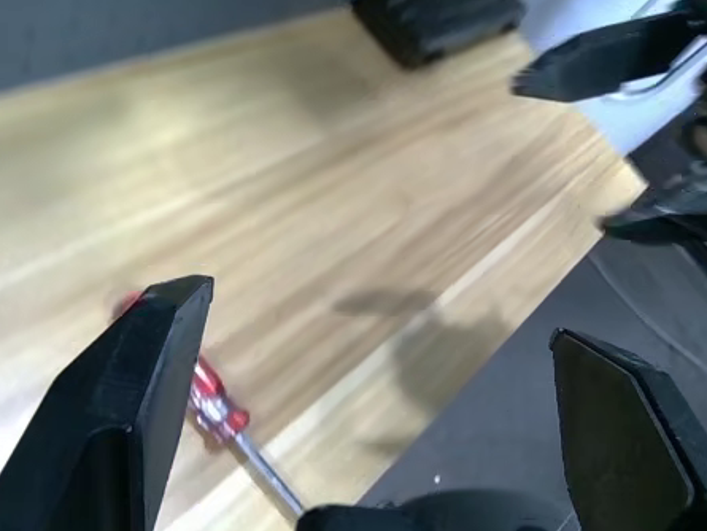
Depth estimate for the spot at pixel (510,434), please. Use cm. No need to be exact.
118
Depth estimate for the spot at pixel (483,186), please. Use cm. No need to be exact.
52
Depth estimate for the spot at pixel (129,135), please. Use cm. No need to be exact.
38
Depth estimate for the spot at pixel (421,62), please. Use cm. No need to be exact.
55
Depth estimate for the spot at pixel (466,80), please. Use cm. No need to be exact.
60
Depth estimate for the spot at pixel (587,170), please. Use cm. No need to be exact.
60
